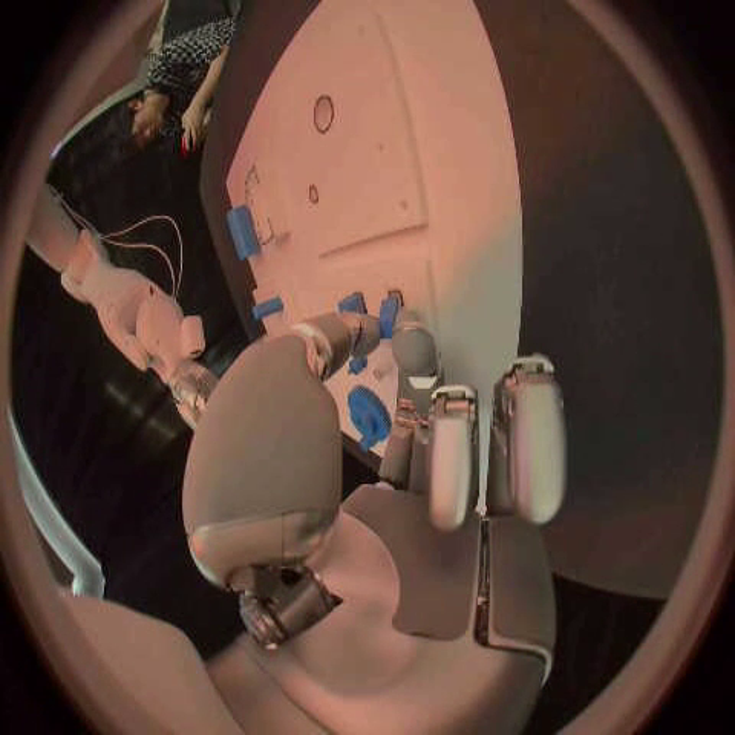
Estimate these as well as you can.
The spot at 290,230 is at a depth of 0.193 metres.
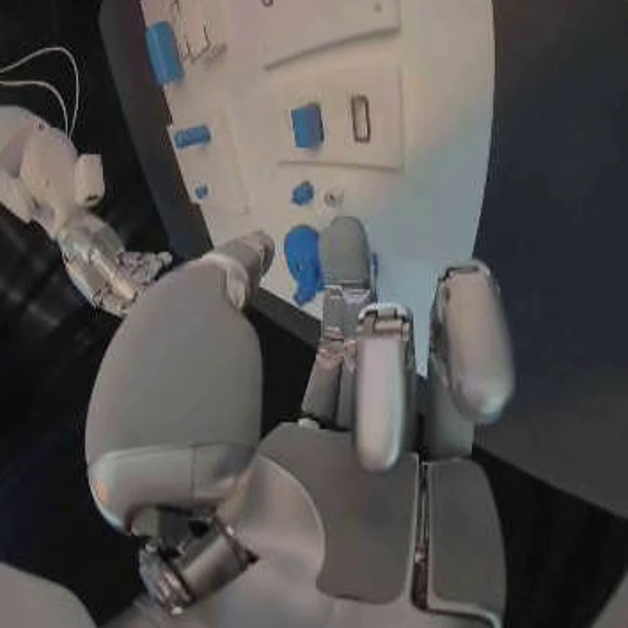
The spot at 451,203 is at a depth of 0.132 metres.
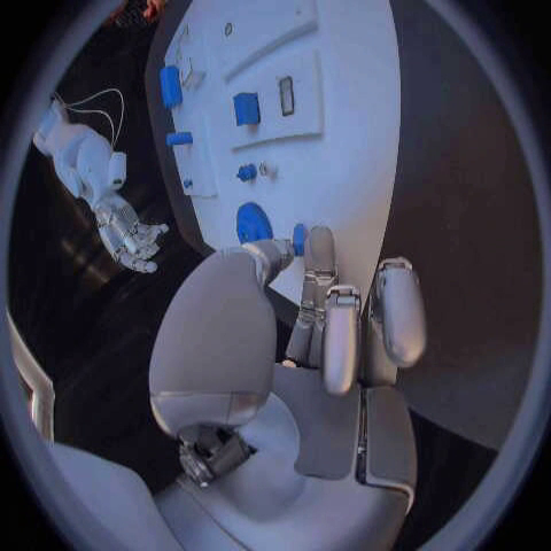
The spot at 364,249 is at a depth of 0.117 metres.
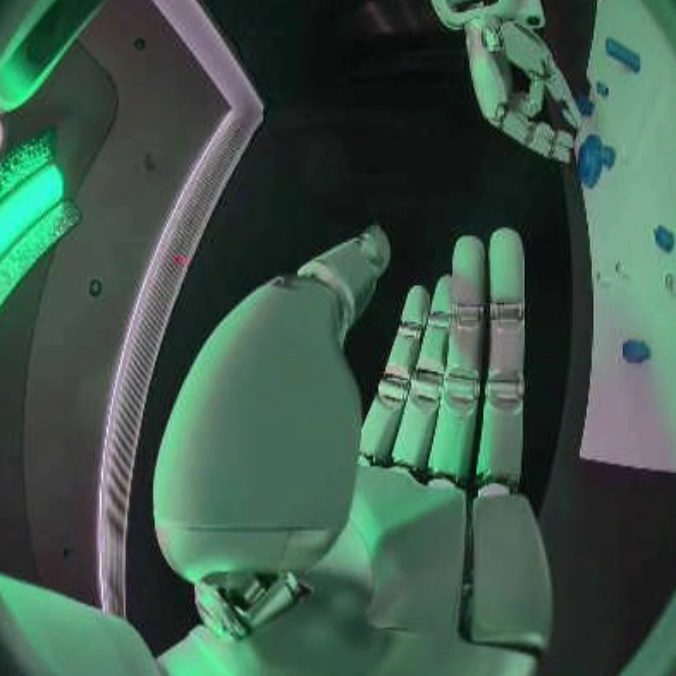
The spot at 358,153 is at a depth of 0.943 metres.
